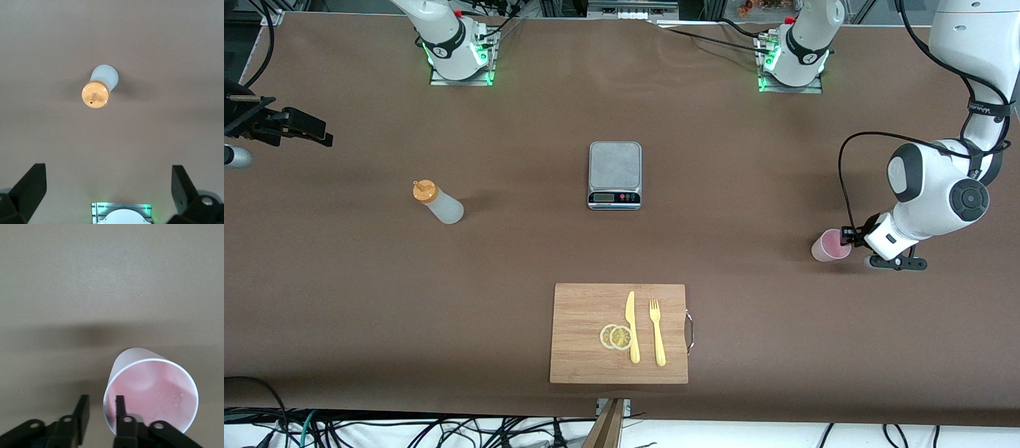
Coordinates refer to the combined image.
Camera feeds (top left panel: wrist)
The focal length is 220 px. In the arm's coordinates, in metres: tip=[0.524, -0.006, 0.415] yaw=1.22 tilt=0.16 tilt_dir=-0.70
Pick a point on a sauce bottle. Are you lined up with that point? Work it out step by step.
Sauce bottle: at (98, 88)
Spot straight below the gripper: (127, 72)
Gap right in the picture ≈ -0.052 m
Gap up in the picture ≈ -0.002 m
Picture right, in the arm's axes = (cos(yaw), sin(yaw)) = (cos(1.22), sin(1.22)) = (0.344, 0.939)
Picture up, in the arm's axes = (-sin(yaw), cos(yaw)) = (-0.939, 0.344)
Move = gap right × picture right + gap up × picture up = -0.052 × (0.344, 0.939) + (-0.002) × (-0.939, 0.344) = (-0.016, -0.050) m
New position = tip + move = (0.524, -0.006) + (-0.016, -0.050) = (0.508, -0.056) m
Distance to move = √((-0.016)² + (-0.050)²) = 0.052 m
Lined up (within 0.02 m)? 0.052 ≥ 0.02, so no
